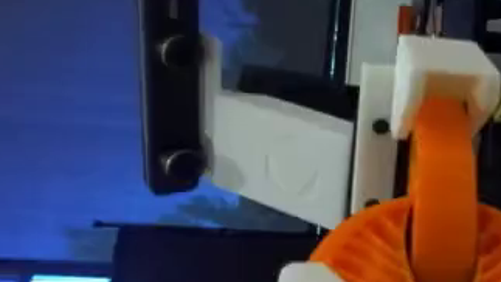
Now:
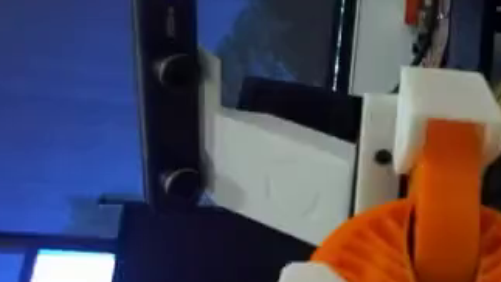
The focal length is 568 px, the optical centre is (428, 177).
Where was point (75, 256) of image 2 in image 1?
[70, 281]
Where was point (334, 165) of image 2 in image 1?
[332, 140]
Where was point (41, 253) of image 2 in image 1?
[35, 279]
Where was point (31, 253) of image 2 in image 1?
[25, 280]
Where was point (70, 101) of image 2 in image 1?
[66, 126]
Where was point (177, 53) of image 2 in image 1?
[179, 34]
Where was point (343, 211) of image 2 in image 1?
[341, 190]
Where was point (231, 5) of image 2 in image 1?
[226, 30]
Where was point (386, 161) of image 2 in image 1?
[384, 131]
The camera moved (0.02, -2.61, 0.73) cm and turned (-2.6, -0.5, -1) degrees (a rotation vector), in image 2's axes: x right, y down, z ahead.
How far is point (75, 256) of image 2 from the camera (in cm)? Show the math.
Match in image 1: (70, 281)
Lens distortion: small
Without the rotation = (70, 281) rotated by (2.6, 0.5, 1) degrees = (78, 248)
Parallax in y = 248 - 256 = -8 px, too small to triangulate
Depth by eye: about 206.0 cm
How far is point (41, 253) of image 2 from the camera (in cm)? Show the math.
Match in image 1: (35, 279)
Lens distortion: small
Without the rotation = (35, 279) rotated by (2.6, 0.5, 1) degrees = (43, 245)
Parallax in y = 245 - 253 = -8 px, too small to triangulate
Depth by eye: about 203.6 cm
